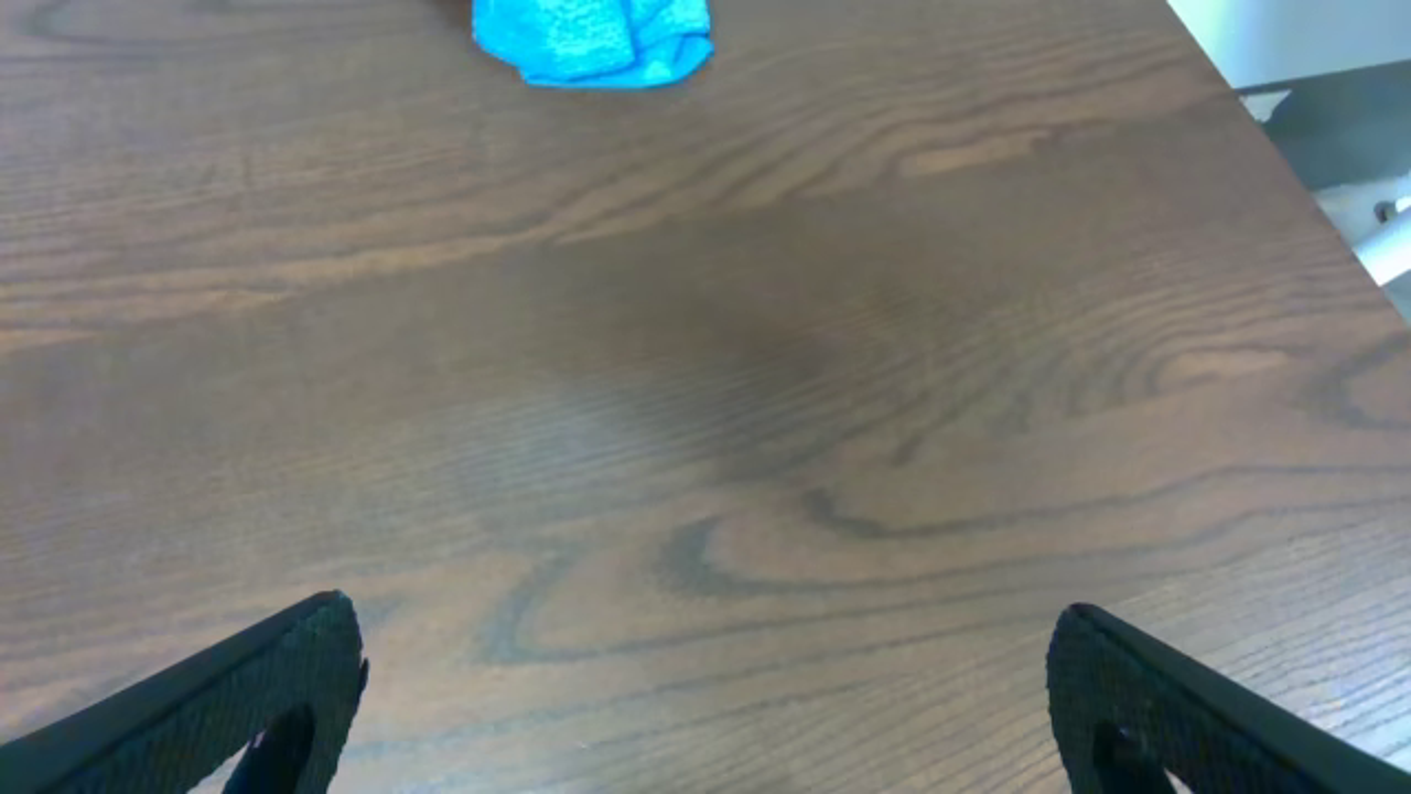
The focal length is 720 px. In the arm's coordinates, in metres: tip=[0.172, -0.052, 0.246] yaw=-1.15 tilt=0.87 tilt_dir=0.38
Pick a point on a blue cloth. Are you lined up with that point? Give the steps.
Blue cloth: pixel (587, 36)
Where the gripper would land if lowered straight down: (668, 705)
Gap right in the picture ≈ -0.063 m
Gap up in the picture ≈ 0.380 m
Picture right, in the arm's axes = (cos(yaw), sin(yaw)) = (cos(-1.15), sin(-1.15)) = (0.408, -0.913)
Picture up, in the arm's axes = (-sin(yaw), cos(yaw)) = (0.913, 0.408)
Move = gap right × picture right + gap up × picture up = -0.063 × (0.408, -0.913) + 0.380 × (0.913, 0.408) = (0.321, 0.213) m
Target = tip + move = (0.172, -0.052) + (0.321, 0.213) = (0.493, 0.161) m
Length of the move = √(0.321² + 0.213²) = 0.385 m
Lined up (within 0.02 m)? 0.385 ≥ 0.02, so no
